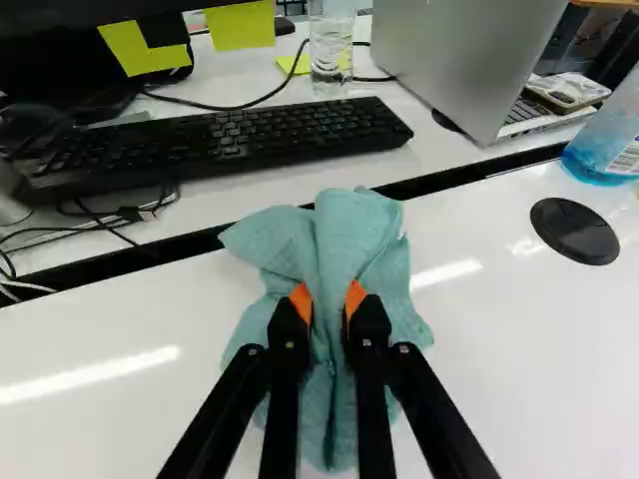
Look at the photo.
Operator: If I'm looking through this camera, how far away is the laptop near (465, 60)?
A. 28.6cm B. 55.4cm
Robot: A
Operator: Work out how far the keyboard near (229, 135) is from the camera's viewpoint.
A. 16.0cm B. 51.9cm C. 28.8cm D. 8.9cm
Robot: C
Operator: i need the depth for pixel (462, 102)
A. 31.2cm B. 14.5cm C. 6.8cm
Robot: A
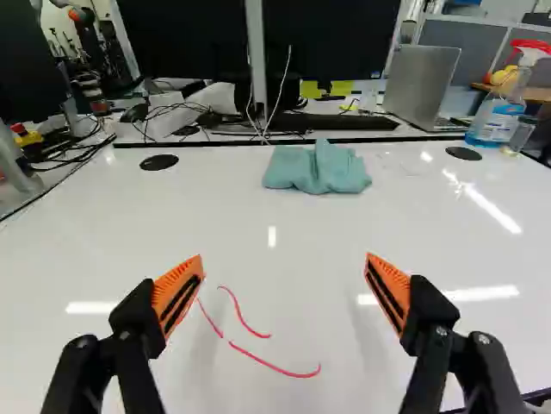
Operator: If I'm looking through this camera, how far away is the table near (448, 224)?
A. 34.8cm B. 18.1cm
Robot: A
Operator: Work out how far the spray bottle near (494, 120) is from the camera's viewpoint.
A. 28.4cm B. 56.1cm
Robot: B
Operator: i need the depth for the towel near (310, 174)
A. 43.1cm B. 12.1cm C. 22.8cm
Robot: A
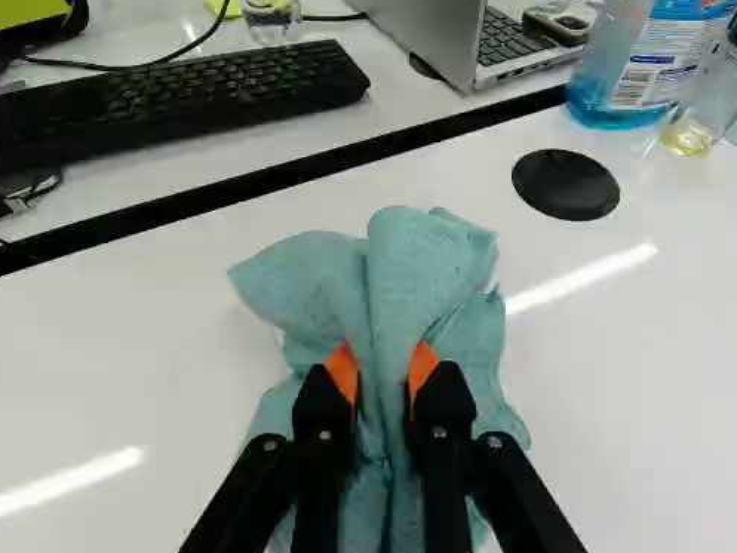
Operator: If I'm looking through this camera, how far away is the spray bottle near (653, 40)?
A. 6.8cm B. 27.9cm C. 10.8cm D. 17.4cm
Robot: B
Operator: Work out how far the small green-capped bottle near (733, 79) is from the camera's viewpoint.
A. 27.1cm B. 40.2cm
Robot: A
Operator: i need the depth for the keyboard near (192, 94)
A. 7.2cm B. 15.6cm C. 3.3cm D. 33.7cm
Robot: D
